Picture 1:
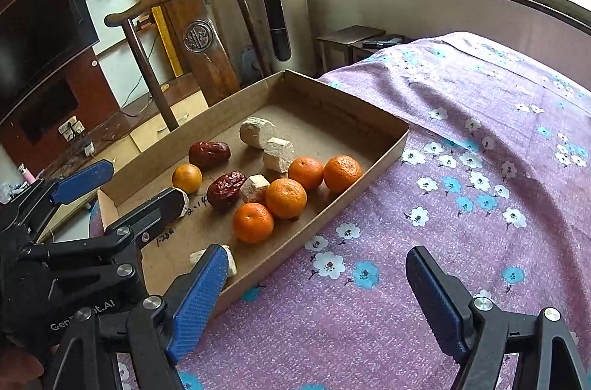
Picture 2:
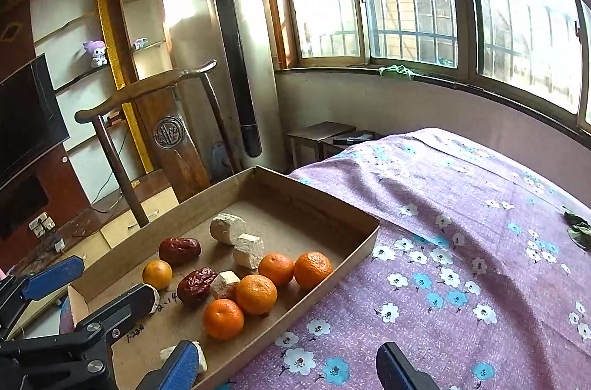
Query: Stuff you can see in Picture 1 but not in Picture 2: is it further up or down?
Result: Down.
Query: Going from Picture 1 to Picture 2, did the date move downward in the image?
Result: Yes.
